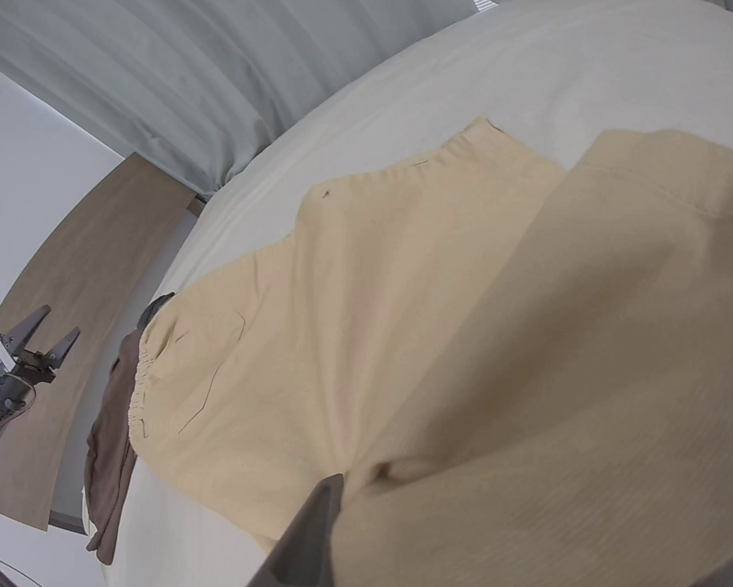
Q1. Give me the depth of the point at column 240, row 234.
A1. Approx. 0.477 meters

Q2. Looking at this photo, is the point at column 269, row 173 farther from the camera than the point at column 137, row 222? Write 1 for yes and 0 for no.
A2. 0

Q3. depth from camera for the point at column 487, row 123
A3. Approx. 0.200 meters

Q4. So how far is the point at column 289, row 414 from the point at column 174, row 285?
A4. Approx. 0.700 meters

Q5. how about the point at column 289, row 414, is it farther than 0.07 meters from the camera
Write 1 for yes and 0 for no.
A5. 1

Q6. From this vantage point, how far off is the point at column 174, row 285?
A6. Approx. 0.650 meters

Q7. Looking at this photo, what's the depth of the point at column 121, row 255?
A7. Approx. 0.830 meters

